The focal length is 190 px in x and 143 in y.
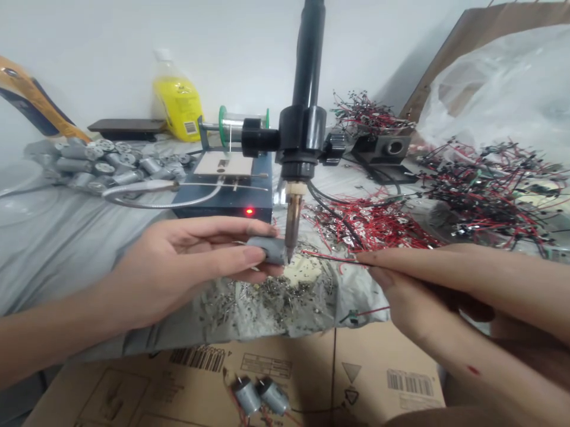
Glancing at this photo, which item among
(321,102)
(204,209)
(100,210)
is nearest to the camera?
(204,209)

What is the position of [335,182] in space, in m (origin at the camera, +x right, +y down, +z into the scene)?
(0.094, -0.077, 0.363)

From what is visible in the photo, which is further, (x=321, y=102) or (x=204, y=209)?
(x=321, y=102)

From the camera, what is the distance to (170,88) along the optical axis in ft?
1.115

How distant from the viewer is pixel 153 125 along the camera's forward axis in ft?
1.363

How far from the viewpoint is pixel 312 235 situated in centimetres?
26.0

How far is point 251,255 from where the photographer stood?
0.392 ft

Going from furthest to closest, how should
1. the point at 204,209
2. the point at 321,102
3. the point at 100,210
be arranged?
the point at 321,102
the point at 100,210
the point at 204,209

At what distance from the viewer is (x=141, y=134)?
0.419 meters

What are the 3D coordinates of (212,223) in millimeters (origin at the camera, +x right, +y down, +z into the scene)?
(-53, 10, 134)

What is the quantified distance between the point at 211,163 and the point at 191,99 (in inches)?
11.48

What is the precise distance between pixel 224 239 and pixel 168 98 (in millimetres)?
418

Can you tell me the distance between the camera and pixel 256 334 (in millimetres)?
170

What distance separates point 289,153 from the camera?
0.106m

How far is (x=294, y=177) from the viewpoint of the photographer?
11.1 cm

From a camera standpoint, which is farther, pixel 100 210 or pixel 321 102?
pixel 321 102

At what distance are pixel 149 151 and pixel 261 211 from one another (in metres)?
0.352

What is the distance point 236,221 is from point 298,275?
129 mm

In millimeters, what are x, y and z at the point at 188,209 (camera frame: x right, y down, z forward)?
(-110, -6, 204)

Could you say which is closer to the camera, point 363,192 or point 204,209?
point 204,209

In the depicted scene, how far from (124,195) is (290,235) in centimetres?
30.2

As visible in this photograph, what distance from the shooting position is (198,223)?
13.2 centimetres

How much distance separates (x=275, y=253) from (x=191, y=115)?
455mm
